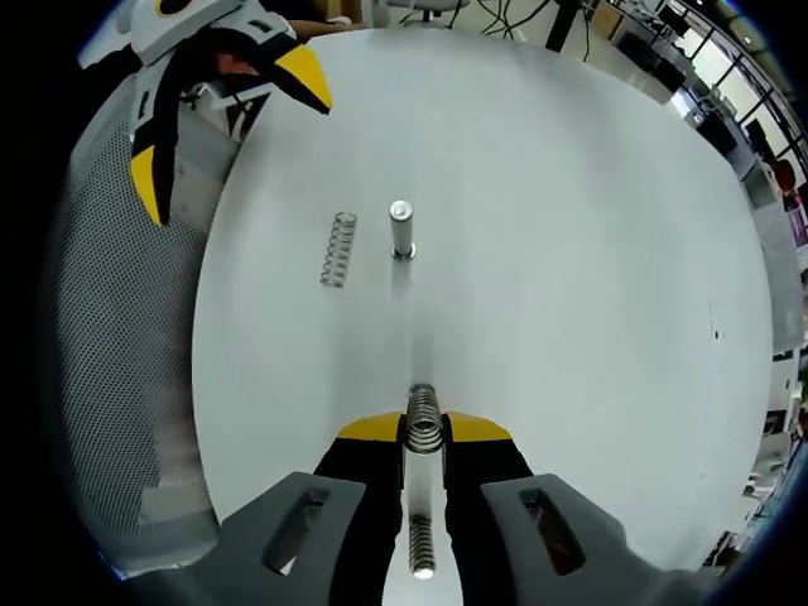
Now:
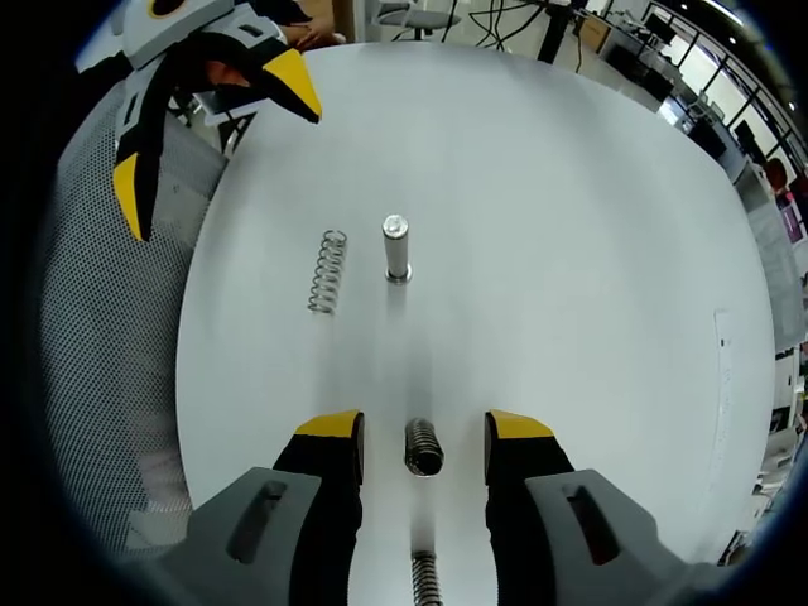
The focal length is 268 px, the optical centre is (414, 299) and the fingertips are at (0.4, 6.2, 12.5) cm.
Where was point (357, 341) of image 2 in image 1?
[365, 313]
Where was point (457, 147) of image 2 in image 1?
[461, 134]
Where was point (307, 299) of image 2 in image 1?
[319, 275]
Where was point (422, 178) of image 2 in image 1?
[426, 163]
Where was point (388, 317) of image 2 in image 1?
[393, 291]
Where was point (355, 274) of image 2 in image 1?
[363, 252]
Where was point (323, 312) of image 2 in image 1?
[334, 286]
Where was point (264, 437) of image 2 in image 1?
[278, 410]
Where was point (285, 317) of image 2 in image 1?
[298, 291]
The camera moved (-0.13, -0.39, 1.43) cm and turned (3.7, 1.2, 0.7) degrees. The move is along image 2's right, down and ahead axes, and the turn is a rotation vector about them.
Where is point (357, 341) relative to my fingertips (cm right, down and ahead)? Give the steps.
Same point in image 1: (365, 313)
Lens distortion: small
With the camera's turn undone = (365, 313) rotated by (-3.7, -1.2, -0.7) degrees = (359, 331)
Shift in y = 331 − 341 = -10 px
Pixels from centre = 331 − 299 = 32 px
Depth = (focal length × move down − pixels from centre × move ahead) / shift = (268 × (-0.39) − 32 × 1.43) / (-10) = (-104.52 − 45.76) / (-10) = -150.28 / (-10) = 15.0 cm
Right of the camera ≈ -3.3 cm
Down from the camera ≈ 2.5 cm
Offset = (right, down, depth) − fingertips = (-3.3, 2.5, 15.0) − (0.4, 6.2, 12.5) = (-3.7, -3.7, 2.5) cm
Would closing now pinch that exact spot? no
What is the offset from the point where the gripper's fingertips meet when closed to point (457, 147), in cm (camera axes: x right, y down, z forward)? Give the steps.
Same point in image 1: (461, 134)
Lens distortion: too large to triangulate
Depth ≈ 20.5 cm
Right of the camera ≈ 3.8 cm
Down from the camera ≈ -13.3 cm
Offset = (right, down, depth) − fingertips = (3.8, -13.3, 20.5) − (0.4, 6.2, 12.5) = (3.4, -19.5, 8.0) cm
Would closing now pinch that exact spot? no
